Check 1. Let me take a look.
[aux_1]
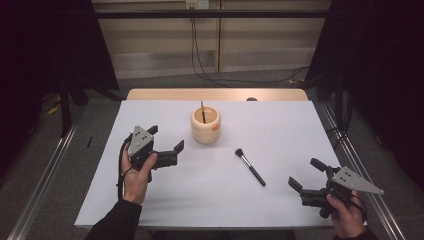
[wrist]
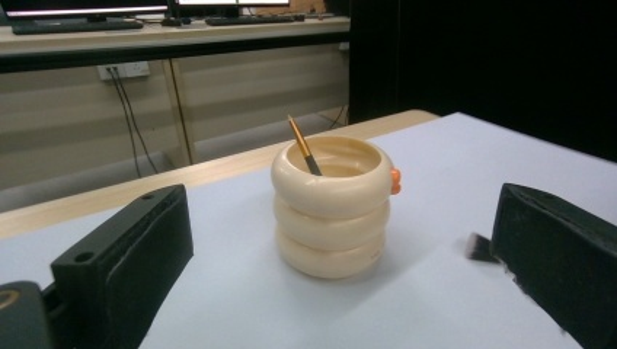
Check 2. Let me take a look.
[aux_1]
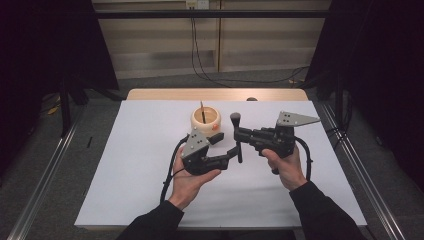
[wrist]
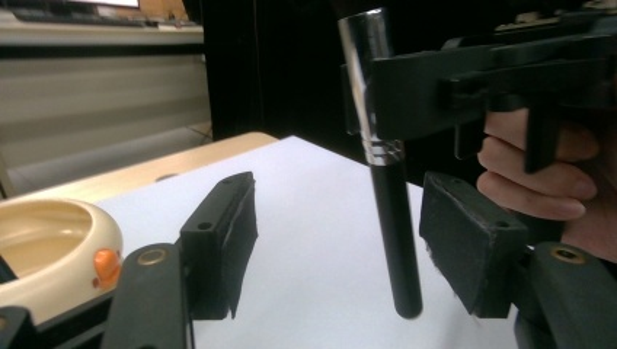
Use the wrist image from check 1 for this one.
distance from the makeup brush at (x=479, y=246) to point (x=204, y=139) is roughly 1437 mm
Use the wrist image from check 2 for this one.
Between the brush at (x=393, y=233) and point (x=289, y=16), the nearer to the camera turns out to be the brush at (x=393, y=233).
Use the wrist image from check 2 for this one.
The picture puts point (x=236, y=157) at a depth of 516 mm.
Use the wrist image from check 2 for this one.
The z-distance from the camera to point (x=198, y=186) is 427 mm.
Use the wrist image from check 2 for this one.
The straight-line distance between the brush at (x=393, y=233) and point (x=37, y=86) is 1507 mm.
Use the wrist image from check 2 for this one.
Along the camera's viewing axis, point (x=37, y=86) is 1155 mm out.
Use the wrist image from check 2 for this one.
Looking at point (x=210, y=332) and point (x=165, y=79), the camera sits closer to point (x=210, y=332).
